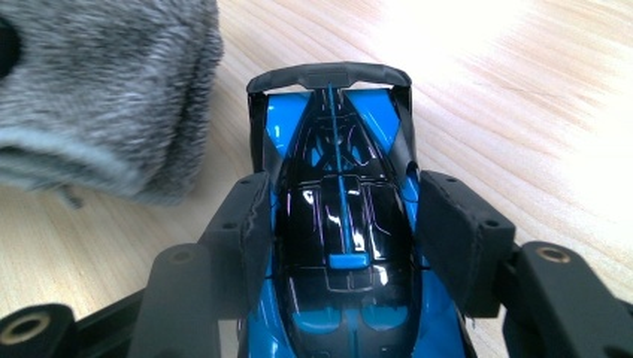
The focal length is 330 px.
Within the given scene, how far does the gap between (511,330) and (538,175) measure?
10.7 centimetres

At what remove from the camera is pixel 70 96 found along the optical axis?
9.4cm

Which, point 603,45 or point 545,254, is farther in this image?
point 603,45

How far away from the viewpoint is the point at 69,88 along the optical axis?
94mm

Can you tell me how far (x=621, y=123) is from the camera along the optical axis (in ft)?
0.524

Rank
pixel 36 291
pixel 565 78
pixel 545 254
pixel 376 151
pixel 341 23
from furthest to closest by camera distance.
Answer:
pixel 341 23
pixel 565 78
pixel 36 291
pixel 376 151
pixel 545 254

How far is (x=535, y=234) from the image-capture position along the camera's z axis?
0.130 metres

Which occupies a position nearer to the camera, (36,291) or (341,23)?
(36,291)

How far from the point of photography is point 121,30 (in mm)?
99

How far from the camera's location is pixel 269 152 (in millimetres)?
110

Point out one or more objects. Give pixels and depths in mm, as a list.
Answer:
- cloth [105, 97]: 95 mm
- car [339, 224]: 89 mm

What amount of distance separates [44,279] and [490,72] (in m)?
0.237

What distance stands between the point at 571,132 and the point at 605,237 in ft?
0.183

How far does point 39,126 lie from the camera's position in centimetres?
8.8

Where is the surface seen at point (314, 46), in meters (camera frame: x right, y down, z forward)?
(-0.001, -0.082, 0.201)

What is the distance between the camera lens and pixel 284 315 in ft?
0.271

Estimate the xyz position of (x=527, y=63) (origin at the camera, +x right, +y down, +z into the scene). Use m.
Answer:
(0.122, -0.067, 0.186)

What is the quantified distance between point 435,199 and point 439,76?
0.125m
